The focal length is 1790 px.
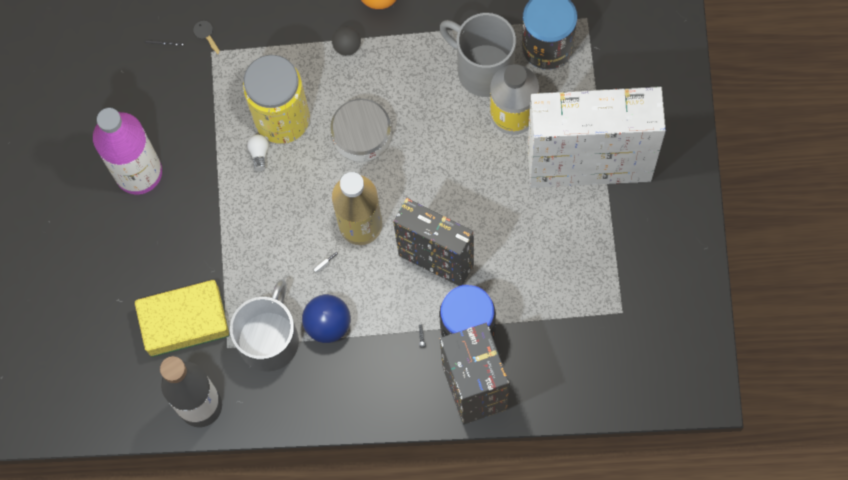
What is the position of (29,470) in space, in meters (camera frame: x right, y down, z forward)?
(-0.667, 0.390, 3.026)

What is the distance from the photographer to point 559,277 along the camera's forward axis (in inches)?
97.37

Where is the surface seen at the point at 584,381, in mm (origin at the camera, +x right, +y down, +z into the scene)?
(218, 192, 2431)

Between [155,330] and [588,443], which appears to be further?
[588,443]

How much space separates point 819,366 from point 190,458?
3.531ft

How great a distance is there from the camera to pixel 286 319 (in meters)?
2.464

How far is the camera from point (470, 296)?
2.361 m

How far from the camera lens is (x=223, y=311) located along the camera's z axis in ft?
8.058

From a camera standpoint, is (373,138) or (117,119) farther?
(373,138)

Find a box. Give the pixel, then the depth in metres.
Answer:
(434, 242), 2.327 metres

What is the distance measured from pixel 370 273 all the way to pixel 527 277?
0.714ft

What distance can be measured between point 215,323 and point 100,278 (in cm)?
19.0

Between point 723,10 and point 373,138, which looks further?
point 723,10

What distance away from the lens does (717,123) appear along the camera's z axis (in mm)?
3168

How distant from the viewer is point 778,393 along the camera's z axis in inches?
119.09

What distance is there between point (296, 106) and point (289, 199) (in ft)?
0.487

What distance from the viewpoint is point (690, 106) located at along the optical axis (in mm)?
2541

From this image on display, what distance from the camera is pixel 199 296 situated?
8.003ft
